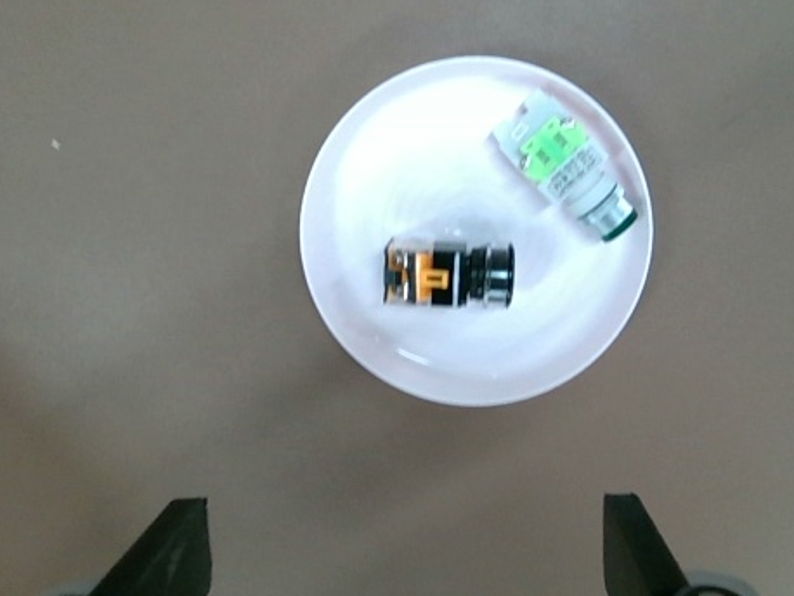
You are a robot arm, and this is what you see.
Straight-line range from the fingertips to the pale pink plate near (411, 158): 0.228 m.
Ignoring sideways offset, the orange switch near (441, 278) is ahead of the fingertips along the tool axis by 0.178 m.
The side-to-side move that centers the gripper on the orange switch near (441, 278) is 0.008 m to the right.
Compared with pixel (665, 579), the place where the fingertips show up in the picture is higher.
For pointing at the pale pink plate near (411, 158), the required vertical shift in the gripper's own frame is up.
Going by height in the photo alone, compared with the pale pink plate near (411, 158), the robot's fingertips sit lower.
